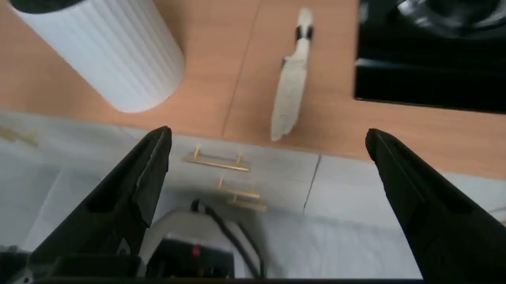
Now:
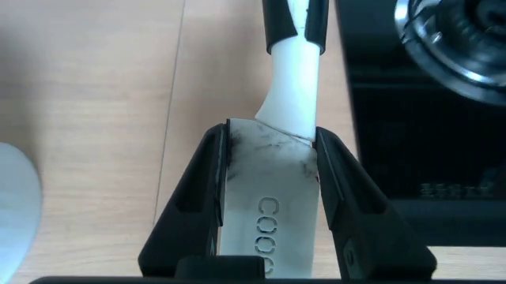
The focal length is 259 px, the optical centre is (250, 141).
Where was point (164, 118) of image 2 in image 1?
[247, 30]
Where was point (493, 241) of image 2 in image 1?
[438, 107]
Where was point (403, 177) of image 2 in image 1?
[388, 69]
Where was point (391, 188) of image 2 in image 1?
[378, 73]
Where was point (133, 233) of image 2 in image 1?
[226, 81]
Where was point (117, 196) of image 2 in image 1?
[219, 64]
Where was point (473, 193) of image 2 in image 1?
[433, 82]
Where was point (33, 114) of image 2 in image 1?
[178, 24]
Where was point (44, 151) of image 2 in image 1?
[184, 42]
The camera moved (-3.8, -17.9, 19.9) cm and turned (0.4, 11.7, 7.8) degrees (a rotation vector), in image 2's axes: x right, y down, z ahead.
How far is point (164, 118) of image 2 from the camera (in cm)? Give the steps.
Same point in image 1: (247, 30)
Lens distortion: small
Without the rotation = (247, 30) rotated by (-0.4, -11.7, -7.8) degrees = (178, 34)
Parallax in y = 34 - 118 = -84 px
Pixels from centre = 34 - 141 = -107 px
Depth = (focal length × move down - pixels from centre × move ahead) / parallax = (259 × (-17.9) - (-107) × 19.9) / (-84) = (-4636.1 - (-2129.3)) / (-84) = -2506.8 / (-84) = 29.8 cm
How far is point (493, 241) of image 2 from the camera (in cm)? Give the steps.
Same point in image 1: (438, 107)
Lens distortion: small
Without the rotation = (438, 107) rotated by (-0.4, -11.7, -7.8) degrees = (362, 93)
Parallax in y = 93 - 241 = -148 px
Pixels from centre = 93 - 141 = -48 px
Depth = (focal length × move down - pixels from centre × move ahead) / parallax = (259 × (-17.9) - (-48) × 19.9) / (-148) = (-4636.1 - (-955.2)) / (-148) = -3680.9 / (-148) = 24.9 cm
